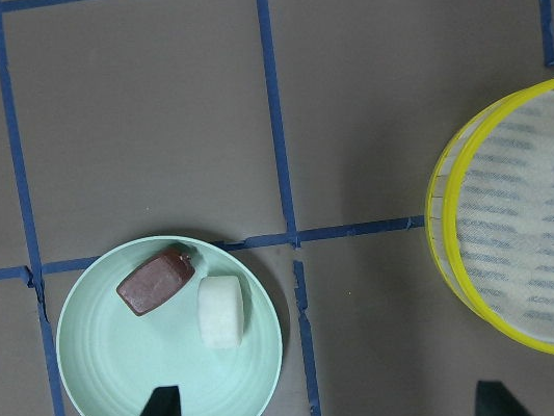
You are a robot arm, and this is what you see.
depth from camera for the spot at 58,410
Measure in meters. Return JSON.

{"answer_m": 0.462}

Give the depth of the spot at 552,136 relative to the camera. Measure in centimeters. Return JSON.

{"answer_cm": 39.8}

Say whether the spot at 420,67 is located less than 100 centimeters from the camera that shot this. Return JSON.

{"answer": true}

